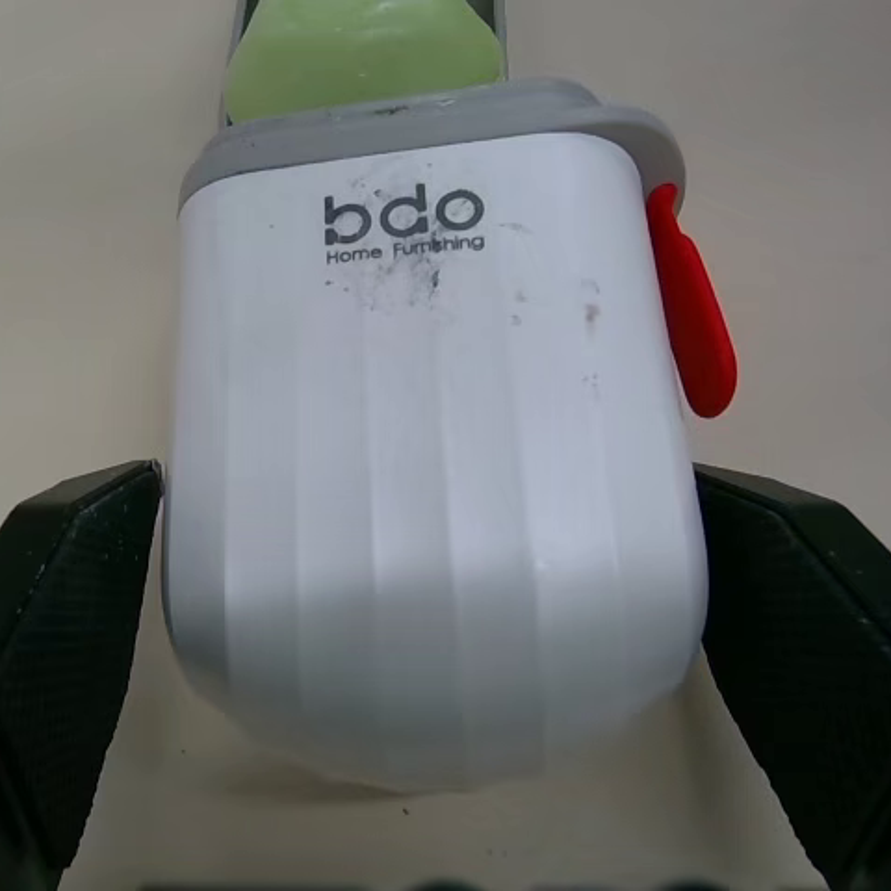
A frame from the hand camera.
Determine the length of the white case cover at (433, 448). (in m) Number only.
0.084

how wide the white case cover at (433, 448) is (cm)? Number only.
5.7

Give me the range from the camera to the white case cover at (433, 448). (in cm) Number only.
7.6

